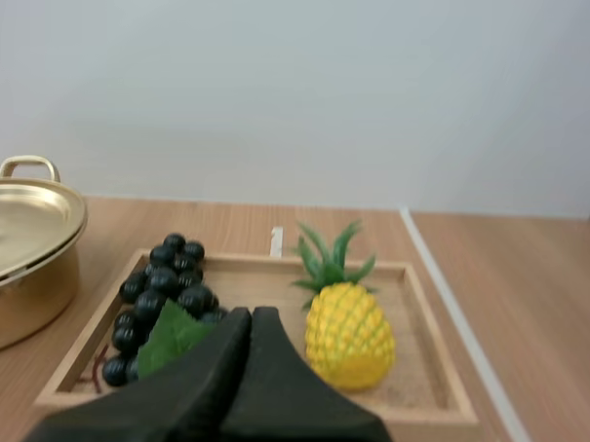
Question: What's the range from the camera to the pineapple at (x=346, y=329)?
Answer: 0.230 m from the camera.

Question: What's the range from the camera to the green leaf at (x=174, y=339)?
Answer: 0.223 m from the camera.

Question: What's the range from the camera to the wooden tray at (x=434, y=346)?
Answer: 0.274 m from the camera.

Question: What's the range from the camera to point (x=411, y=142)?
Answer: 0.455 m from the camera.

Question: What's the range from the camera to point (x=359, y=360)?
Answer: 0.226 m from the camera.

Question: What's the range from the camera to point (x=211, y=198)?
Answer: 0.496 m from the camera.

